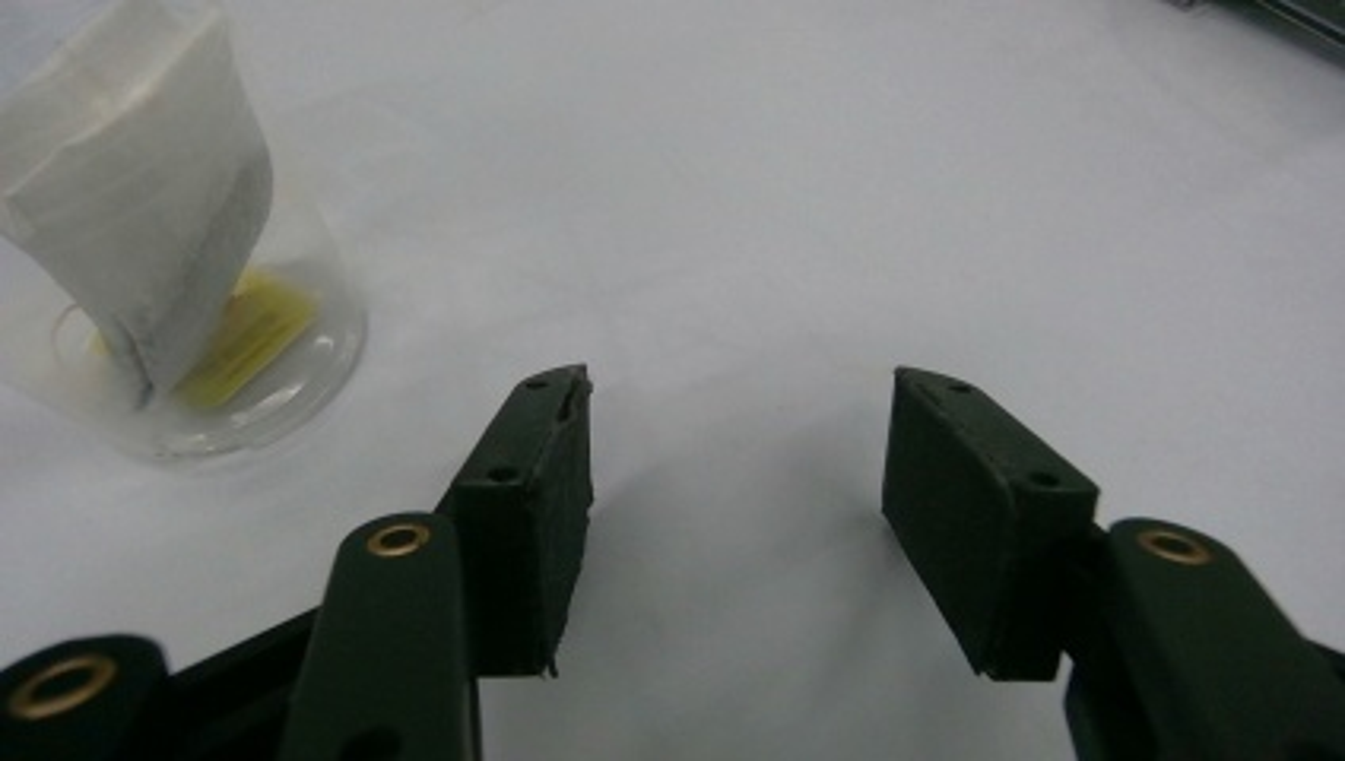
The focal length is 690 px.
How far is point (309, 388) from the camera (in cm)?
13.1
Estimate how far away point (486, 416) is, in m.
0.127
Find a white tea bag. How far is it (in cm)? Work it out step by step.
Location: (131, 144)
Endpoints: (54, 55), (237, 275)
Size in pixels = √((237 − 54)² + (275 − 55)²) = 286 px
Real size ≈ 3.6 cm
Depth = focal length × real size ÷ size in pixels = 690 × 3.6 ÷ 286 = 8.7 cm
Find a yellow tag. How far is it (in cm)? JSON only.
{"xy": [268, 312], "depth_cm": 13.9}
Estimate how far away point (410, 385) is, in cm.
13.1
